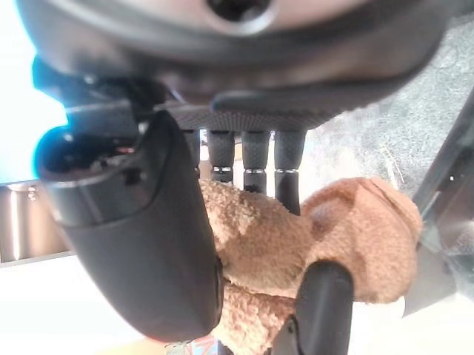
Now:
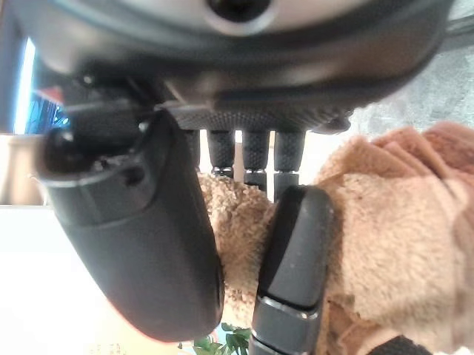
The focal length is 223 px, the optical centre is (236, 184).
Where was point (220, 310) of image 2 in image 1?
on the gripper
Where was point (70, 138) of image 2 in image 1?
on the gripper
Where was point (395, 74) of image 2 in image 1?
on the gripper
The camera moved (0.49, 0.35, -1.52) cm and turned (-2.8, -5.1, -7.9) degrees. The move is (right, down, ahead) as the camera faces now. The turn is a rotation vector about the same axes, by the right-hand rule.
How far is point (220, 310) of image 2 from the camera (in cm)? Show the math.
Match in image 1: it moves with the camera, so can't triangulate
Estimated depth ≈ 8.7 cm
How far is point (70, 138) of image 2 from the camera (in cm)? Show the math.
Match in image 1: it moves with the camera, so can't triangulate
Estimated depth ≈ 5.5 cm
